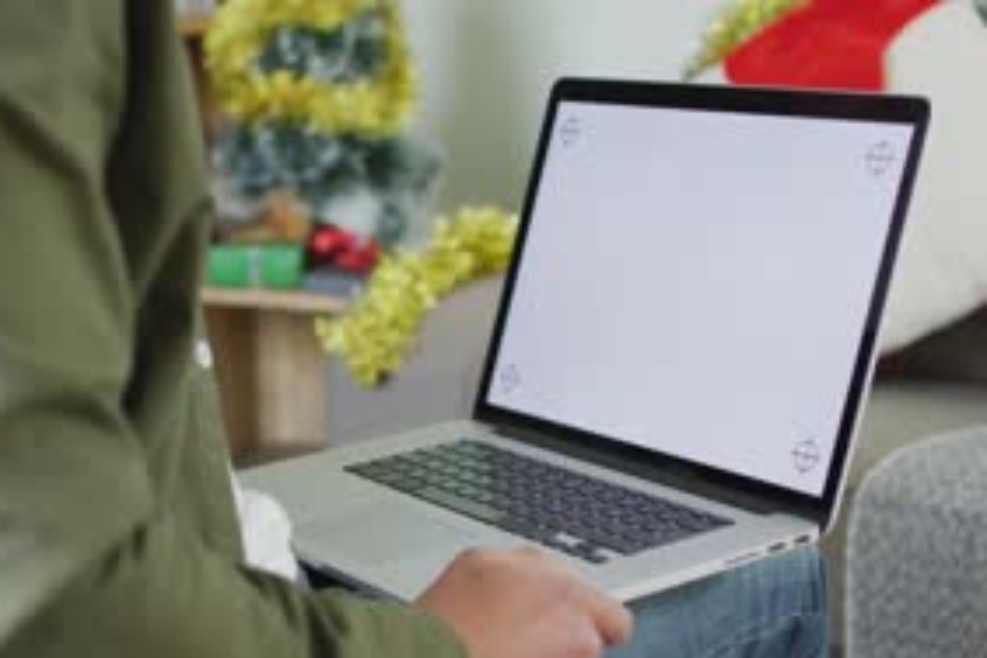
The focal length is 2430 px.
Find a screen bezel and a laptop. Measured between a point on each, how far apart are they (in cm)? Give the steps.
Screen bezel: pixel (876, 302), depth ≈ 137.7 cm
Laptop: pixel (649, 348), depth ≈ 148.9 cm
Gap across the image ≈ 11.8 cm
Depth gap = 148.9 − 137.7 = 11.2 cm
Distance = √(gap across the image² + depth gap²) = √(11.8² + 11.2²) = 16.3 cm
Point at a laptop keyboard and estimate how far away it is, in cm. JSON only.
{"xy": [537, 498], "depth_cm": 144.4}
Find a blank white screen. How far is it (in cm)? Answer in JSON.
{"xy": [701, 281], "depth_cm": 146.8}
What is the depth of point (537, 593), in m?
1.109
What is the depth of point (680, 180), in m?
1.491
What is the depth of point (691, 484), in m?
1.451
